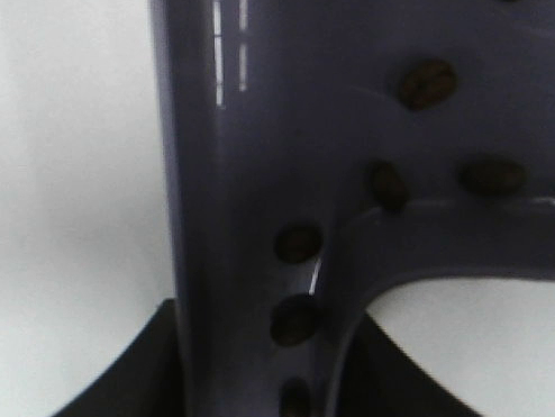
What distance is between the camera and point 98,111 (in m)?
0.10

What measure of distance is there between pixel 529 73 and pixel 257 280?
61 mm

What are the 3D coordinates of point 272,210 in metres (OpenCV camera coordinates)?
(-0.001, 0.000, 0.104)

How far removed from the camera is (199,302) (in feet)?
0.37

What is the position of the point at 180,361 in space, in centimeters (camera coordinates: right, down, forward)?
(-1.8, 2.9, 10.5)

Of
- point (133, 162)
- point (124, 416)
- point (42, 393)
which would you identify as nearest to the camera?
point (124, 416)

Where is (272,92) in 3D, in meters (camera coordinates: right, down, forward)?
(-0.001, -0.020, 0.095)

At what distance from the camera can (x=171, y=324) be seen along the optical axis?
0.337ft

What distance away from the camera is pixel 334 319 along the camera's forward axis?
0.360 ft

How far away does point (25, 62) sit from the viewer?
0.317ft

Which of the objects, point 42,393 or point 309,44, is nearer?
point 309,44

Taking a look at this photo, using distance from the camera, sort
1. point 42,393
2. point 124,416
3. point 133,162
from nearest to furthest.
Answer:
point 124,416, point 133,162, point 42,393

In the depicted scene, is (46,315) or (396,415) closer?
(396,415)

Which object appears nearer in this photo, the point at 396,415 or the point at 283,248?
the point at 396,415

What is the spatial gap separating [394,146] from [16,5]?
6.9 cm

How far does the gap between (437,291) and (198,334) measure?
4.9 centimetres

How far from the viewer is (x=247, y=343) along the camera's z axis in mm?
116

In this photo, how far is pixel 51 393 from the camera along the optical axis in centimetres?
12.9

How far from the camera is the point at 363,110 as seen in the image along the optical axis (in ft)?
0.32

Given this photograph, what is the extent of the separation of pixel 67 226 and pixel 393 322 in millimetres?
69

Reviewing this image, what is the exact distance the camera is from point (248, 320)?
114mm

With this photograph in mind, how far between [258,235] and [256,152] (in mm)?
17

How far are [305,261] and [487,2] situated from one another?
0.179 ft
